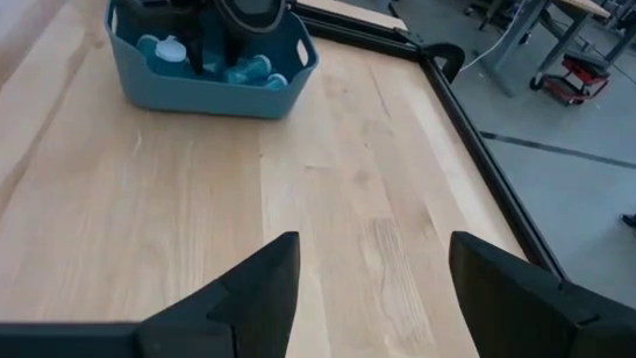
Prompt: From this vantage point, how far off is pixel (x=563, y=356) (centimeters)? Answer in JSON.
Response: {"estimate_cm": 5.8}

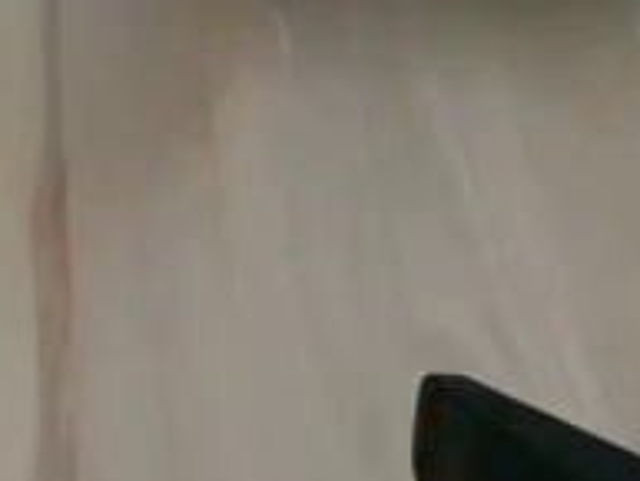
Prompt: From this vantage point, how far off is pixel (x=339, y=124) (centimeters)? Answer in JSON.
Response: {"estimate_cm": 34.2}

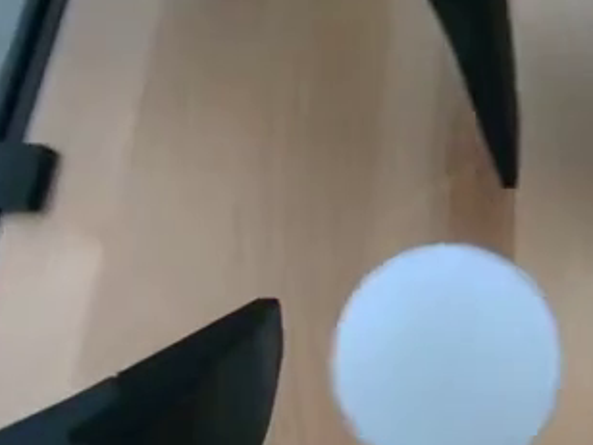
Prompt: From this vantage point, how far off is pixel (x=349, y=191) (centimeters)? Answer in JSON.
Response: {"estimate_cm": 20.9}

